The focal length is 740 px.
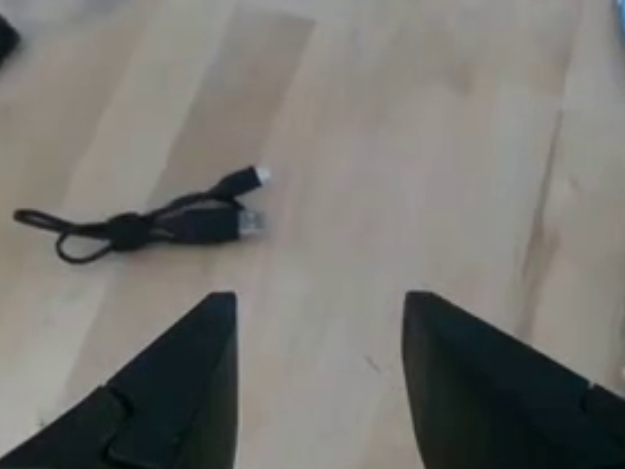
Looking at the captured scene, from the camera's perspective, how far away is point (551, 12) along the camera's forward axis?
41.8 cm

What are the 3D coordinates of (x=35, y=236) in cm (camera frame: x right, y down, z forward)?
(-14.4, 0.1, 36.8)

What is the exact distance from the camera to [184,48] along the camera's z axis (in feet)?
1.352

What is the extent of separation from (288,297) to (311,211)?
0.047 metres

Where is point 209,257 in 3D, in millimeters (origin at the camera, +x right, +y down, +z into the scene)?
(-52, 11, 364)

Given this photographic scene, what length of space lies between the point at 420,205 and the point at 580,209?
0.078m

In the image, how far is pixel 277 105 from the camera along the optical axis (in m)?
0.396

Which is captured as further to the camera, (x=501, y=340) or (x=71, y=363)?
(x=71, y=363)

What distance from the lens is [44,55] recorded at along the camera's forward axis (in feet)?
1.350

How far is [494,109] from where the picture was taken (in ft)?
1.292

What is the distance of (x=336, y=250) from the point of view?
36.4 cm

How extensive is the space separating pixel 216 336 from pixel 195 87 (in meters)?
0.331

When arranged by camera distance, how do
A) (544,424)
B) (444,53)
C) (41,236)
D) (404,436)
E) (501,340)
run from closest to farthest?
(544,424) → (501,340) → (404,436) → (41,236) → (444,53)

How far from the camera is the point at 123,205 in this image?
0.375m

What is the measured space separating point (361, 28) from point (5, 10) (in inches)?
8.50

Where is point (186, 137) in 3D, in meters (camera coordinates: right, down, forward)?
(-0.068, -0.053, 0.390)

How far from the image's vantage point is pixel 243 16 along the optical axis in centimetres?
42.0

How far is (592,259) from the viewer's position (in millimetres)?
362

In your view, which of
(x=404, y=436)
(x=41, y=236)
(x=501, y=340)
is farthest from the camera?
(x=41, y=236)

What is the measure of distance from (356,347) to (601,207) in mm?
140

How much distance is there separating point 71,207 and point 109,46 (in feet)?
0.339

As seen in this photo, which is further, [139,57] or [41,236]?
[139,57]

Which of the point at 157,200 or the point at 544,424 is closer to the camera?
the point at 544,424
